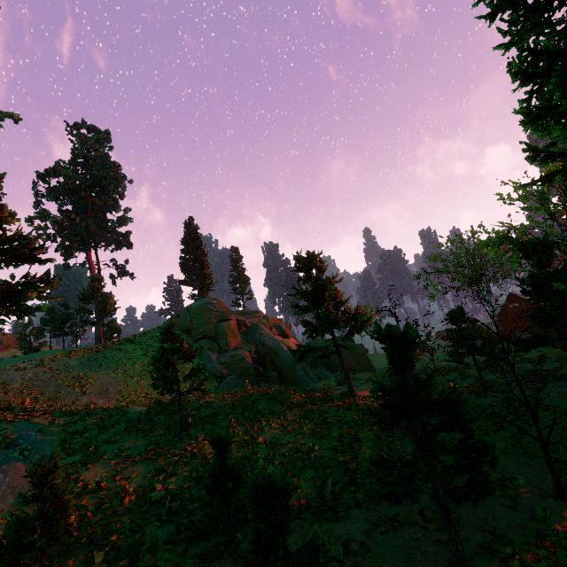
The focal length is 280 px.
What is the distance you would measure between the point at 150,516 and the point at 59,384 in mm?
20603

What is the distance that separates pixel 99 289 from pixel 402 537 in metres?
37.0

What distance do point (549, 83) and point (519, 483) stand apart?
539 inches

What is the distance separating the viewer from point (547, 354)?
2681 centimetres

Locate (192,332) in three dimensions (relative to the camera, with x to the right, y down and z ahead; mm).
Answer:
(-10205, 5526, 31859)

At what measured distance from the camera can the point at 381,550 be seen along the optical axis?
26.3ft

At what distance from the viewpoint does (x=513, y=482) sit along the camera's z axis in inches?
219

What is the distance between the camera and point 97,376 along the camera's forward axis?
25844mm

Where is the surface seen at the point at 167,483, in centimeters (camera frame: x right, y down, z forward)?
(-476, 822, 1166)

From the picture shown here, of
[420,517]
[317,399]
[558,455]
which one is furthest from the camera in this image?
[317,399]

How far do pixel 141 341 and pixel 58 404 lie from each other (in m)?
9.77

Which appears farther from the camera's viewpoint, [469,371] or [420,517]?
[469,371]

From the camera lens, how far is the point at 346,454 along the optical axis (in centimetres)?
1316

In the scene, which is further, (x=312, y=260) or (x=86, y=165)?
(x=86, y=165)

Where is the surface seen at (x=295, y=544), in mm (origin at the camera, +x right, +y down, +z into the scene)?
(367, 8017, 8711)

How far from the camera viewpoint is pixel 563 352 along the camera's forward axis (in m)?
26.1

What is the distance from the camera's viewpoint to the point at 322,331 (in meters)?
20.2

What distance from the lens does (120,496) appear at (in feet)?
36.8

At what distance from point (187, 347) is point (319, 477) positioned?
974 centimetres

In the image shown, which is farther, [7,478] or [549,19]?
[7,478]

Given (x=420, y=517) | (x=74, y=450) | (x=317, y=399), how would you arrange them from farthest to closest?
1. (x=317, y=399)
2. (x=74, y=450)
3. (x=420, y=517)

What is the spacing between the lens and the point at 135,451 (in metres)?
13.8

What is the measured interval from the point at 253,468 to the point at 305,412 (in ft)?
19.9
